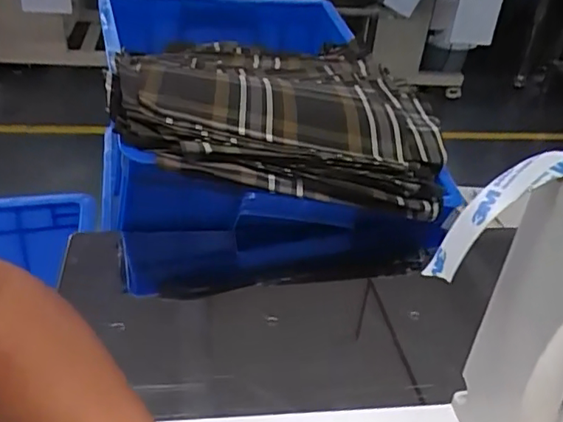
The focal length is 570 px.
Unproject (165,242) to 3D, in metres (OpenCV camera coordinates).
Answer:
(-0.112, 0.030, 0.552)

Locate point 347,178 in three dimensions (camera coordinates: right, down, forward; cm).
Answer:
(6.1, -3.0, 53.0)

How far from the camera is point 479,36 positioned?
251.5 cm

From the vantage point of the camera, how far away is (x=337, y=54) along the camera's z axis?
2.465 ft

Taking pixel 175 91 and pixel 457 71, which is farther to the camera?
pixel 457 71

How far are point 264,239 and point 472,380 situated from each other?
0.334 meters

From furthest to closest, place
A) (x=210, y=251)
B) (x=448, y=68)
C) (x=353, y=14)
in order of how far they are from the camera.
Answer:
(x=448, y=68) → (x=353, y=14) → (x=210, y=251)

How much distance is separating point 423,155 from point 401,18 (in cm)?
182.2

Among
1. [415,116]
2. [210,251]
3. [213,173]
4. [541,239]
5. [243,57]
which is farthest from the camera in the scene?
[243,57]

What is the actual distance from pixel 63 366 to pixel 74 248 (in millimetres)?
254

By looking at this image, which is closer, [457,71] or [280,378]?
[280,378]

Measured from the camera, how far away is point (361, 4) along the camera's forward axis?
2.011m

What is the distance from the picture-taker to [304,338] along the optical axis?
2.054 ft

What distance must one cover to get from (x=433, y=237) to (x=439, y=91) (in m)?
2.315

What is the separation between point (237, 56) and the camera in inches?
28.00

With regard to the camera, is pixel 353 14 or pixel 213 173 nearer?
pixel 213 173

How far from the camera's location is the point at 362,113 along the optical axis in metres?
0.608

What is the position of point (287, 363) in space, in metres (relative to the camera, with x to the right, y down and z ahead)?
(0.007, 0.172, 0.649)

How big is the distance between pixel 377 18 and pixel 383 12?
3.0cm

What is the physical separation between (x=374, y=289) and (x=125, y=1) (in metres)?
0.514

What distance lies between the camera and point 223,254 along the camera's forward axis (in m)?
0.568

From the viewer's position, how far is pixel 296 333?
0.624m

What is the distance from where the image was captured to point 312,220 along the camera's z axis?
21.70 inches
